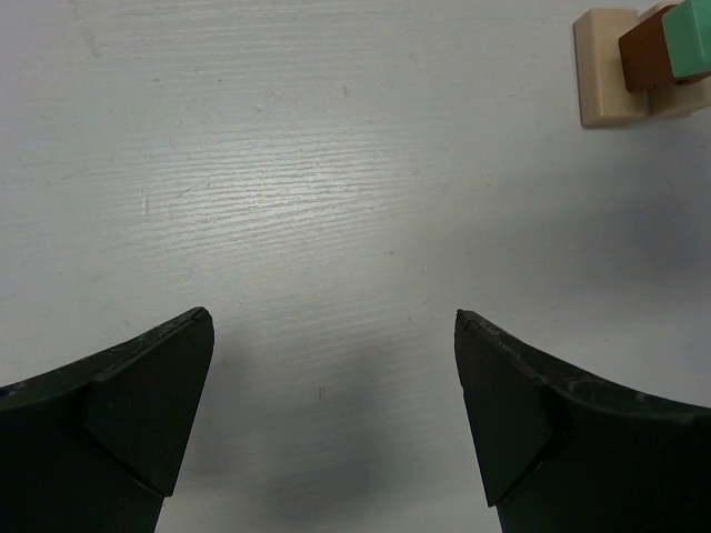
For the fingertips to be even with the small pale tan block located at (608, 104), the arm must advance fourteen centimetres.
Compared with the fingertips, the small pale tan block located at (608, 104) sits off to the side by fifteen centimetres right.
